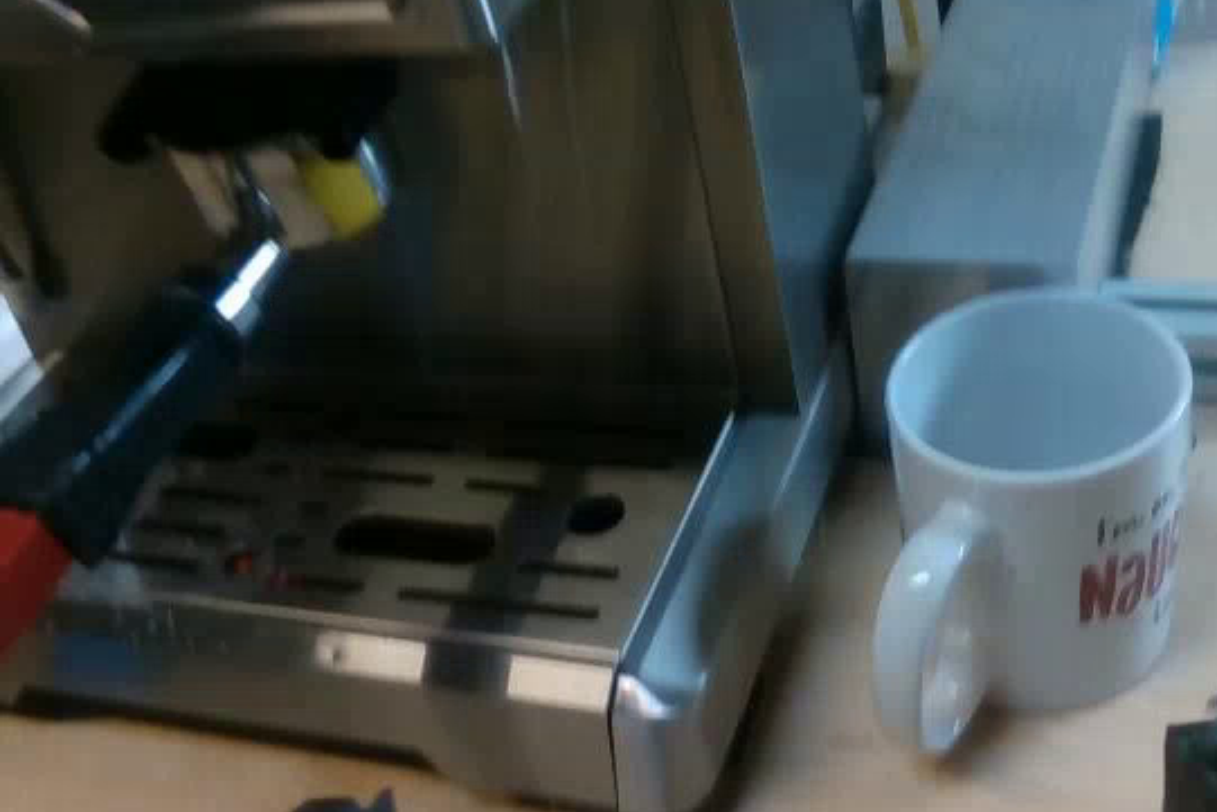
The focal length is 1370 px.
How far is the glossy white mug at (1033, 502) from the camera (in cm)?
40.4
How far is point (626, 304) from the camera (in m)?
0.443
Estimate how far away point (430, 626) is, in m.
0.403
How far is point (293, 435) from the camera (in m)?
0.482
